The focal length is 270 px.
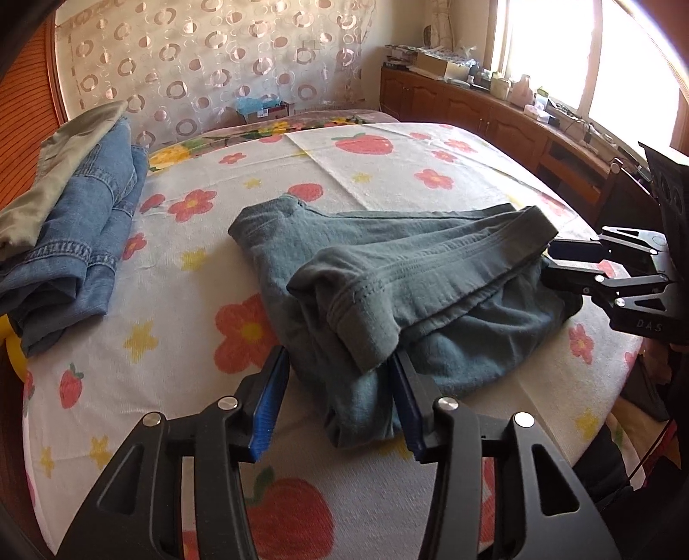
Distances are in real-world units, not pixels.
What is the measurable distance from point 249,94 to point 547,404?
2.116 meters

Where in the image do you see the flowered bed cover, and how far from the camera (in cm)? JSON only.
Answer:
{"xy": [172, 387], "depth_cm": 12.3}

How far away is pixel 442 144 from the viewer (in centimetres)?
33.5

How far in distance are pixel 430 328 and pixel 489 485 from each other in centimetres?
9.3

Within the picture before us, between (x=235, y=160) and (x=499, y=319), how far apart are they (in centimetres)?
32.3

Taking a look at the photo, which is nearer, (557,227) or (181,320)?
(181,320)

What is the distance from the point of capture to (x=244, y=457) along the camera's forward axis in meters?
0.063

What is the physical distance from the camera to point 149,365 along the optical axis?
0.426 ft

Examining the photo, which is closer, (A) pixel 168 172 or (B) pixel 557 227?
(B) pixel 557 227

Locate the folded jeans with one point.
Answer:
(78, 241)

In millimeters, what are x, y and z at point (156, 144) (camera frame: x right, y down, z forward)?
(-1302, -1054, 1366)

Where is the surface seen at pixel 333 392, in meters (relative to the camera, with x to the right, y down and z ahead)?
(-0.002, 0.041, 0.101)

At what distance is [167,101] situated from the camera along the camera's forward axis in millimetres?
1184

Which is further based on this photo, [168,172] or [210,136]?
[210,136]

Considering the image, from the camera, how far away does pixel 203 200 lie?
0.234 m

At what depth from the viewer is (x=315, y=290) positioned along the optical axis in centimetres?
11.1

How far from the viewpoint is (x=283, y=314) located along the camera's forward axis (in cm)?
12.7

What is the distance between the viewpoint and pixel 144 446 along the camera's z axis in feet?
0.170

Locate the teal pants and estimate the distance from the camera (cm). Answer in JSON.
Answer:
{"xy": [387, 280], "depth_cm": 11.0}

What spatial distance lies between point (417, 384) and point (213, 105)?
206.4 cm
